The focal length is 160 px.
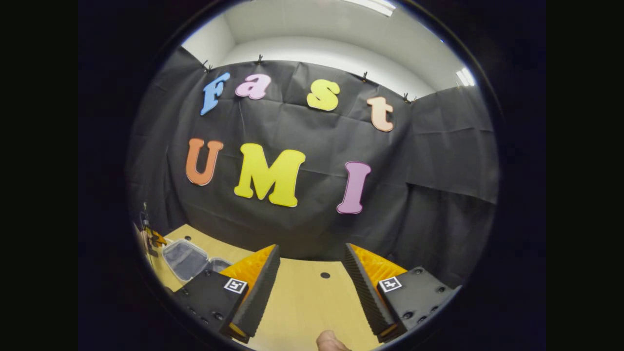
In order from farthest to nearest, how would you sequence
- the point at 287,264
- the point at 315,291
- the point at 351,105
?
1. the point at 351,105
2. the point at 287,264
3. the point at 315,291

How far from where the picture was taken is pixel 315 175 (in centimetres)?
75.5

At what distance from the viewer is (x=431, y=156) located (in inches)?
29.64

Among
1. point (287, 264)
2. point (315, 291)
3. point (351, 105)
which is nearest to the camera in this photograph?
point (315, 291)

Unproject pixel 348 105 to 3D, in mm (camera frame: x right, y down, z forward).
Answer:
(215, -509, 825)

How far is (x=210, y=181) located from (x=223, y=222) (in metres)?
0.271

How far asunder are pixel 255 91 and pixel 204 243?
1.069m

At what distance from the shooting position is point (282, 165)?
0.734 meters

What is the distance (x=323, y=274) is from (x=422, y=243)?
0.639 m

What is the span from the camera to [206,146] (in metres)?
0.717

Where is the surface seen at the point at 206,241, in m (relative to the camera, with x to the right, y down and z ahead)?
(-0.635, 0.428, 0.674)

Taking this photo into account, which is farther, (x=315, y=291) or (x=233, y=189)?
(x=233, y=189)

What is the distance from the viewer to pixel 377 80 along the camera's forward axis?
0.891 metres

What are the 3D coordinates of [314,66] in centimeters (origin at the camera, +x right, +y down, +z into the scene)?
(0.4, -88.1, 78.9)

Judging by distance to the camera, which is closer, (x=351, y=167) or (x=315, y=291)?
(x=315, y=291)

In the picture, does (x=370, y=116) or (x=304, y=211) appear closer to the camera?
(x=304, y=211)

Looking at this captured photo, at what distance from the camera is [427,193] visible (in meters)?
0.772

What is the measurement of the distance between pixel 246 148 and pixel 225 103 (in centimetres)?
40.6

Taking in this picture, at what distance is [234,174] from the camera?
0.715 m

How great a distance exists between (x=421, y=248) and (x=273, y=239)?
90.6 centimetres

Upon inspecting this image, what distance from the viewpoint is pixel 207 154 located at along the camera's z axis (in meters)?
0.717

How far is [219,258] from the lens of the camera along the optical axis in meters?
0.505

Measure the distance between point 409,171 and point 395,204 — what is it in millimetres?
271
